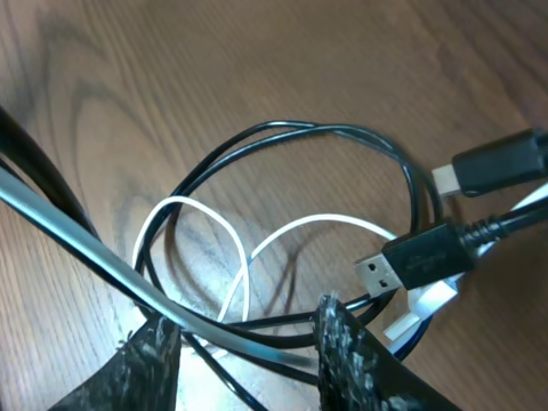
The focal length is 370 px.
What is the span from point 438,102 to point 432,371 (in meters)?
0.15

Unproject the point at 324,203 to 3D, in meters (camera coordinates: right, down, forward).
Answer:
(0.031, -0.001, 0.234)

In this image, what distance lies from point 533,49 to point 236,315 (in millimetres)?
235

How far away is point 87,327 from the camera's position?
0.829 ft

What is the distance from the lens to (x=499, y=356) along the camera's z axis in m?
0.19

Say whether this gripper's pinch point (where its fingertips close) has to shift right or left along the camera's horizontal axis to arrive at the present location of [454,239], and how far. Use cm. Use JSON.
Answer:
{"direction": "right", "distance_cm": 7.6}

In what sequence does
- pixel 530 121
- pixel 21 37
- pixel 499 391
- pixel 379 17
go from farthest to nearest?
1. pixel 21 37
2. pixel 379 17
3. pixel 530 121
4. pixel 499 391

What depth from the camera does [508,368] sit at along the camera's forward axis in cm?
19.2

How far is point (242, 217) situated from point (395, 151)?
0.10 metres

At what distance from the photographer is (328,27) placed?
0.26 metres

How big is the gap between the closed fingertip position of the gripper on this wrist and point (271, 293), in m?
0.14

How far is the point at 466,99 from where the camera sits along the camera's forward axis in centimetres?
22.9

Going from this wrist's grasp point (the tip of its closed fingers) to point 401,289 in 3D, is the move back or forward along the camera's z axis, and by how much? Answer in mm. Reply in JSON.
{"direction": "forward", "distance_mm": 117}

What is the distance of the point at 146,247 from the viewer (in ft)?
0.84

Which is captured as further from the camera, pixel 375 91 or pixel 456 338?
pixel 375 91

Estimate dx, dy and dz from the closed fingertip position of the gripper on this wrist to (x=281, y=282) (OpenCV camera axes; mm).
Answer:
(13, 13, 134)

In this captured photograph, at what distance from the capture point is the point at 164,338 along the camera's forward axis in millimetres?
79

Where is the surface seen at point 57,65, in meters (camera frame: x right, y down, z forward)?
(-0.200, -0.130, 0.324)

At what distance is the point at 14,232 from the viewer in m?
0.29

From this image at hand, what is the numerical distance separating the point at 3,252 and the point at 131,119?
155mm

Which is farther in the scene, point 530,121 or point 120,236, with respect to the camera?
point 120,236

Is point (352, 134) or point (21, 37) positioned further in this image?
point (21, 37)

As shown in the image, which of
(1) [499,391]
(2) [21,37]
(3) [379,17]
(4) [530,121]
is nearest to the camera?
(1) [499,391]

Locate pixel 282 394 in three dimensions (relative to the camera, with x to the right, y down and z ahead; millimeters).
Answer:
(4, 108, 213)

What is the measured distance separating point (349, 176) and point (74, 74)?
258mm

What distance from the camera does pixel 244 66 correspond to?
272 millimetres
